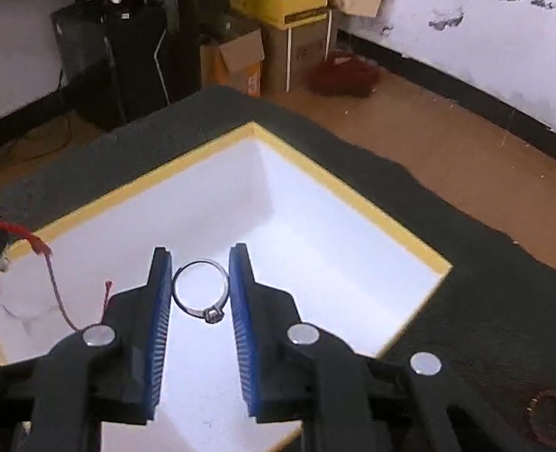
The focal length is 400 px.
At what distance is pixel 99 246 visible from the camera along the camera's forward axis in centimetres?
34.8

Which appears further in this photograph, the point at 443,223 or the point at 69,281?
the point at 443,223

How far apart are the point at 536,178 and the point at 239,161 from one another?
127.6 centimetres

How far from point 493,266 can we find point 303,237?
0.784 feet

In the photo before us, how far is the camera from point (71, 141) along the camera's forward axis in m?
1.19

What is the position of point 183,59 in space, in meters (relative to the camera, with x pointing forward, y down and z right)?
(0.965, -0.439, -0.241)

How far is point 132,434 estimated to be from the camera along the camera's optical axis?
0.954ft

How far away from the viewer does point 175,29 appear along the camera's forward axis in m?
1.04

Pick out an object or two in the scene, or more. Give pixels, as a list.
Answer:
- cord [57, 296]
- silver ring [200, 289]

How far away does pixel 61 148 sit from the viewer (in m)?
1.16

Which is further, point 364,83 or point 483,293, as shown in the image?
point 364,83

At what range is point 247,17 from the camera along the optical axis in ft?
4.07

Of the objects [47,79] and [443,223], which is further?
[47,79]

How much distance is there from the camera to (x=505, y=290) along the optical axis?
1.342ft

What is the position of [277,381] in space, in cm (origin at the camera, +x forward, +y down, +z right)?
(7.7, 3.2, 0.1)

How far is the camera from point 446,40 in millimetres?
1340

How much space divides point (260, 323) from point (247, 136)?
33.1 cm

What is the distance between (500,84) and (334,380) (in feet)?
5.21
